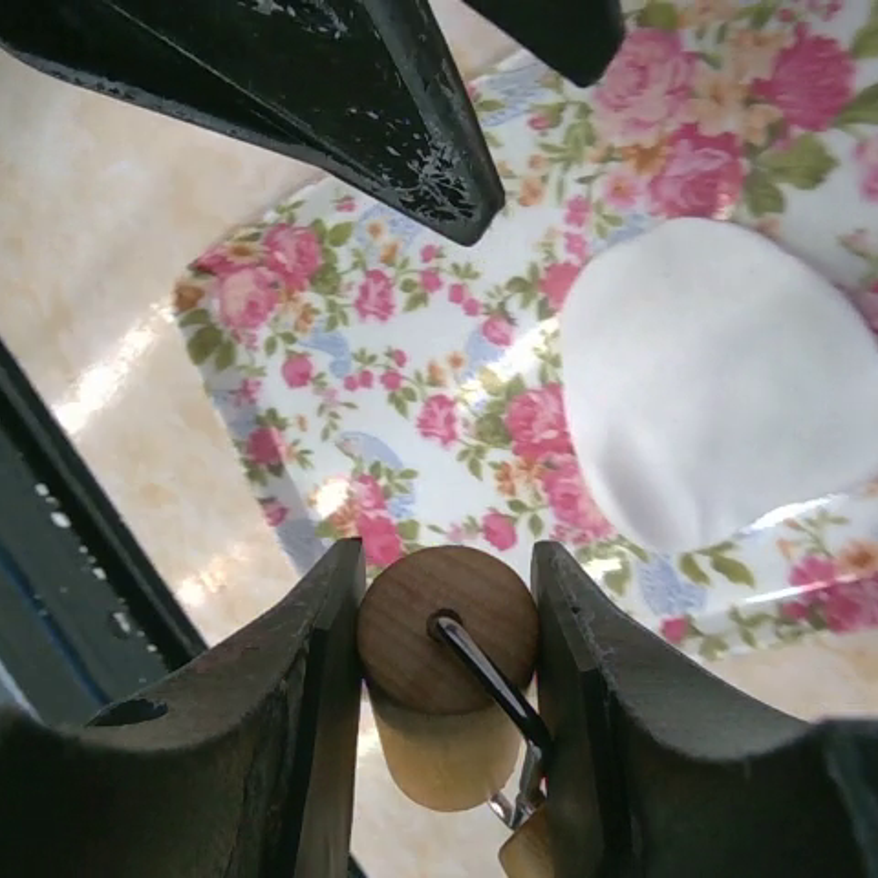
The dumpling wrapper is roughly 10.0 centimetres across.
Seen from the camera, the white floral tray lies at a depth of 23.5 centimetres.
